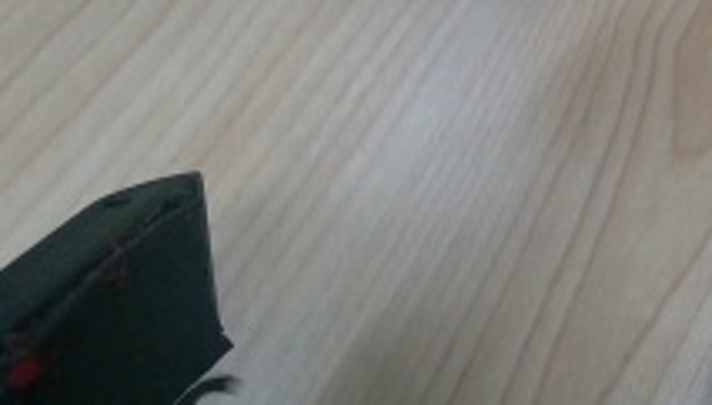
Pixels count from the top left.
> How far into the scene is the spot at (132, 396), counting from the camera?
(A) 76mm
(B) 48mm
(A) 76mm
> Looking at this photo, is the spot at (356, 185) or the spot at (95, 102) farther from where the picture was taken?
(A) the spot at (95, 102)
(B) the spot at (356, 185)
(A) the spot at (95, 102)
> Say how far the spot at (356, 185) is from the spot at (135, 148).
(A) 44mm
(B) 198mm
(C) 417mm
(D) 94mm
(A) 44mm
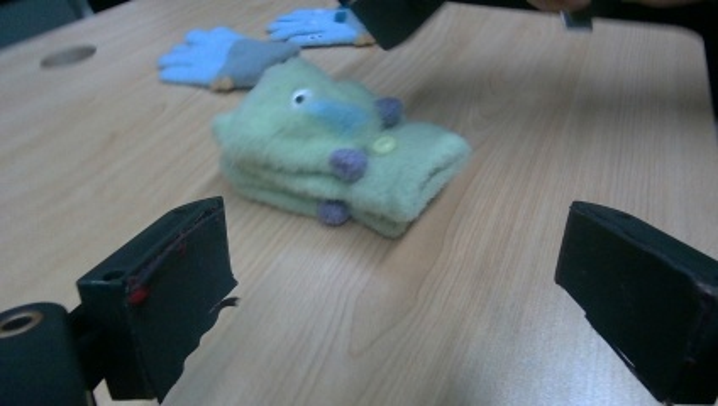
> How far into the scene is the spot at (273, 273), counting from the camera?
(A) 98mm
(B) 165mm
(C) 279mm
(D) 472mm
(B) 165mm
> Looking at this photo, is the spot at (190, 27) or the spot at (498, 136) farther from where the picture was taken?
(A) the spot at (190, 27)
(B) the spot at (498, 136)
(A) the spot at (190, 27)
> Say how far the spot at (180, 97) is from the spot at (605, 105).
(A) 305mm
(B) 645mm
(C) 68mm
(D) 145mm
(A) 305mm
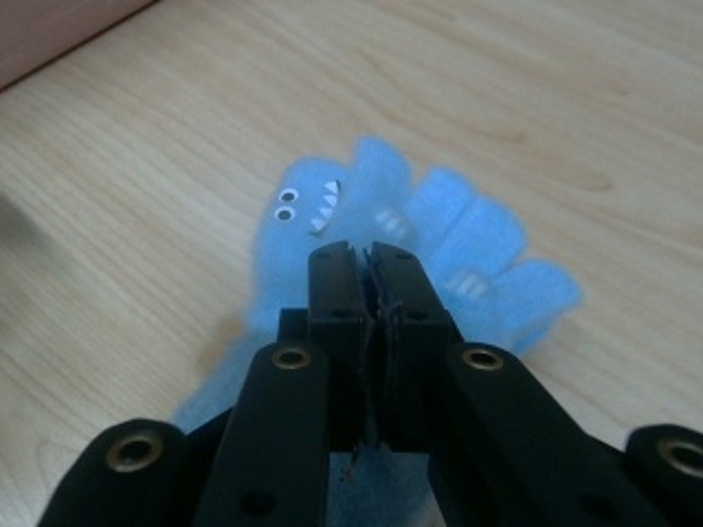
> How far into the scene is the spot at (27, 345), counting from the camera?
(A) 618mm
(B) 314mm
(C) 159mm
(C) 159mm
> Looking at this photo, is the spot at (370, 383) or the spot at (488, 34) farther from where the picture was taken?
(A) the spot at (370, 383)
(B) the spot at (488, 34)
(B) the spot at (488, 34)
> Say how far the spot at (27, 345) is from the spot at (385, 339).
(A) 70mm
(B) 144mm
(B) 144mm
